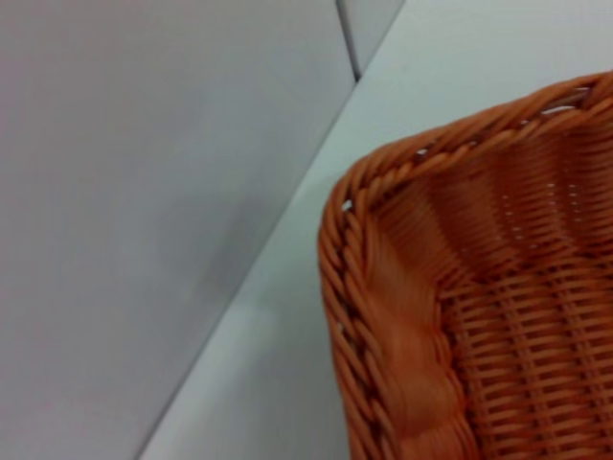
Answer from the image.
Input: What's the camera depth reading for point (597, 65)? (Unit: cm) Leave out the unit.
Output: 27.8
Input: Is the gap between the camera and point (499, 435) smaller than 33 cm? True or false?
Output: true
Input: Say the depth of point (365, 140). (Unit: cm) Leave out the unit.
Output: 29.6
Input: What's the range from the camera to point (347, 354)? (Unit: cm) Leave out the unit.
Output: 18.0
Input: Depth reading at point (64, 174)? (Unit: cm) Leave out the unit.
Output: 15.3
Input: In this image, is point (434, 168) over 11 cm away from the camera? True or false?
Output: true
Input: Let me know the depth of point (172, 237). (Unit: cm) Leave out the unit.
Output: 21.4
